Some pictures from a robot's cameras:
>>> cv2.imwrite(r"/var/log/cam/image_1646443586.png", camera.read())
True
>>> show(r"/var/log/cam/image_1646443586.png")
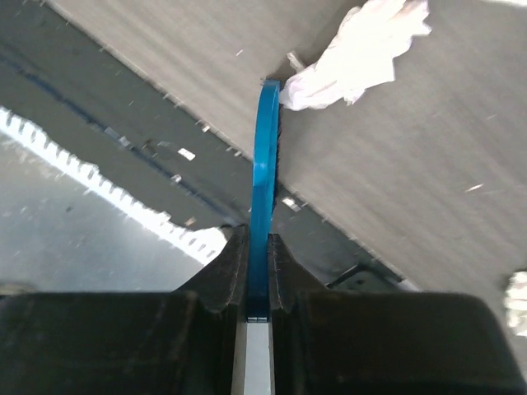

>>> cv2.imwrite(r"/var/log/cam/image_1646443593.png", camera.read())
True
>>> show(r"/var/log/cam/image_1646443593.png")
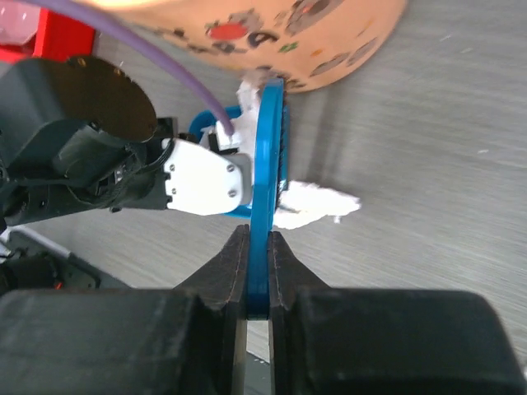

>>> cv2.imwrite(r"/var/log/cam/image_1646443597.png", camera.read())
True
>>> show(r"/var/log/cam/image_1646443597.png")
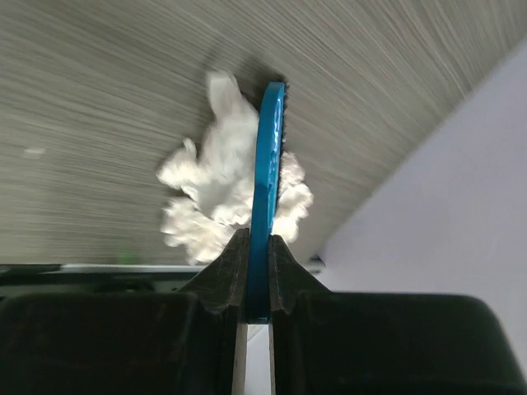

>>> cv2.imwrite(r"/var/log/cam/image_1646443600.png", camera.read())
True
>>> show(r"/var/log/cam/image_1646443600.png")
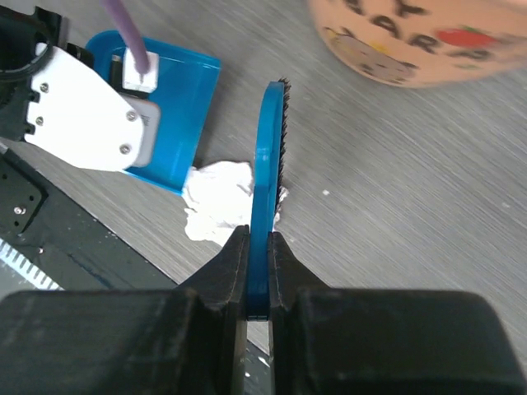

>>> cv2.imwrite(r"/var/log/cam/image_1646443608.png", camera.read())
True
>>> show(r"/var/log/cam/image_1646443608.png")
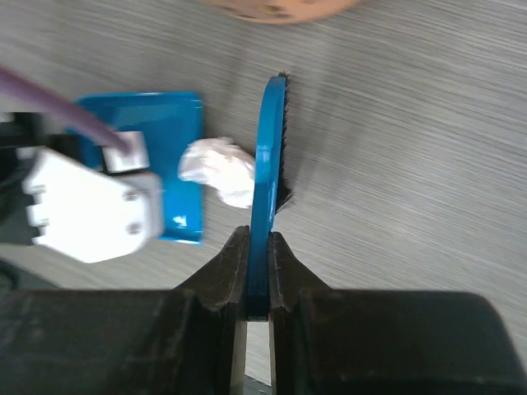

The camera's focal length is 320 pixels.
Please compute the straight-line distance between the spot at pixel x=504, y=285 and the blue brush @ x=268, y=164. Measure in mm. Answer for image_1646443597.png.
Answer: Around 339mm, point to point.
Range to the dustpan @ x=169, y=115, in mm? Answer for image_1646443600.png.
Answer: Looks like 321mm.
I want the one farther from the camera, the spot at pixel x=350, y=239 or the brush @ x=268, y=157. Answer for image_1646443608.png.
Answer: The spot at pixel x=350, y=239 is the farther one.
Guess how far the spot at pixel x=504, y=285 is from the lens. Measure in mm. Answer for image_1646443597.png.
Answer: It's roughly 340mm from the lens.
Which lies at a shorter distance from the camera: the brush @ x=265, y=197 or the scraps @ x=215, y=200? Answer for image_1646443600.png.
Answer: Should be the brush.
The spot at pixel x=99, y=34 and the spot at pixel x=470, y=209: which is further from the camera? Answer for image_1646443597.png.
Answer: The spot at pixel x=470, y=209 is the farther one.
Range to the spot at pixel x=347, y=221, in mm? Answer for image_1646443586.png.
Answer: Looks like 271mm.
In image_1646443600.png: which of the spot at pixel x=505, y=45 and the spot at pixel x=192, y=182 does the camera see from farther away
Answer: The spot at pixel x=192, y=182 is the more distant one.
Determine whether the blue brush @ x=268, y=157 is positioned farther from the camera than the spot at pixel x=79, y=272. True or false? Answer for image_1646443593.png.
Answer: False
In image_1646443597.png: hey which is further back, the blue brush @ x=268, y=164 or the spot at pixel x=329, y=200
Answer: The spot at pixel x=329, y=200, it's more distant.
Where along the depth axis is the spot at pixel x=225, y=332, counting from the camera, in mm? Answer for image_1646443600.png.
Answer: The camera is 61mm from the spot at pixel x=225, y=332.
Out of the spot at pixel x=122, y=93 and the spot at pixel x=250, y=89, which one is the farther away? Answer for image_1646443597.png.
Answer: I think the spot at pixel x=250, y=89.
